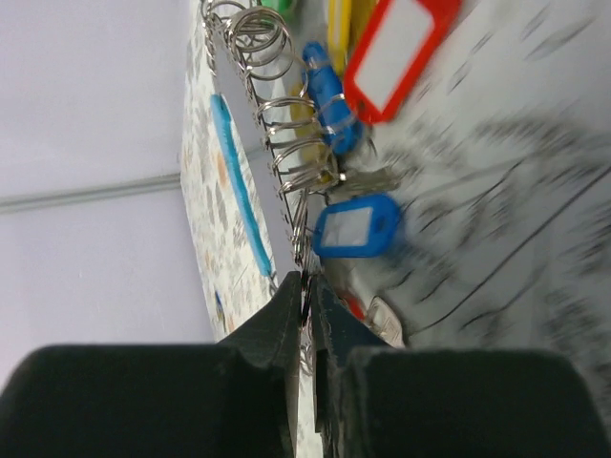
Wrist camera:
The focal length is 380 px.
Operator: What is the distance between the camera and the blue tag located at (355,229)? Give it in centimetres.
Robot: 13.1
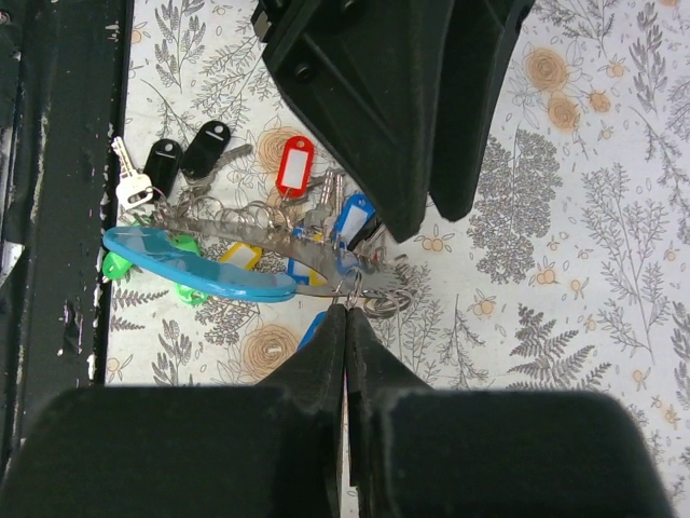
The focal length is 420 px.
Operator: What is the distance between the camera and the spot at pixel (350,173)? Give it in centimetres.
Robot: 15.8
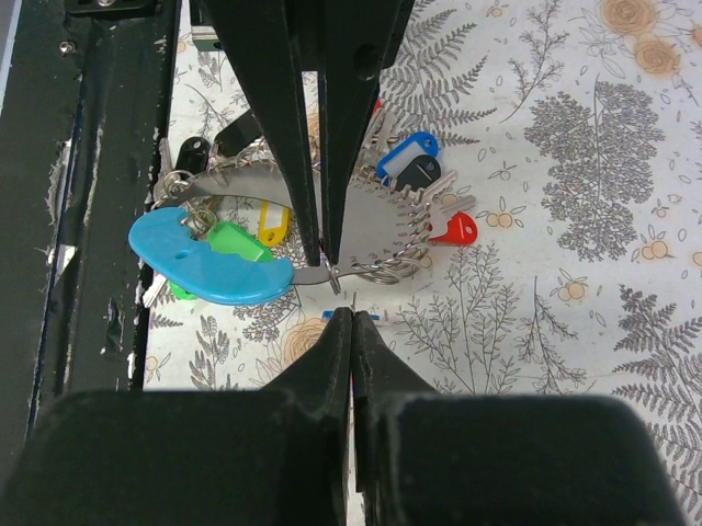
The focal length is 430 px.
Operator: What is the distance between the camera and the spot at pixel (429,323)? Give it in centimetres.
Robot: 26.2
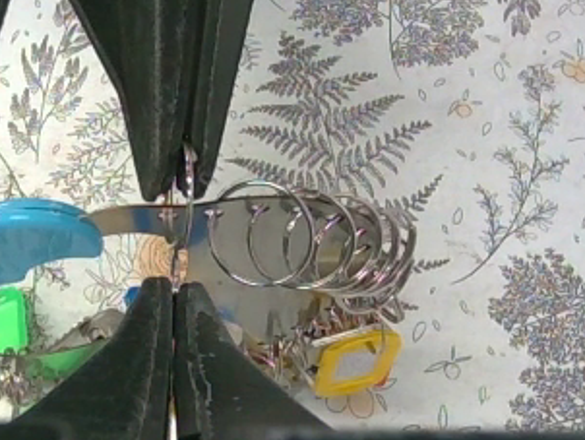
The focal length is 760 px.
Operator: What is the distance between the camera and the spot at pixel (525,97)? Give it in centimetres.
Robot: 39.5
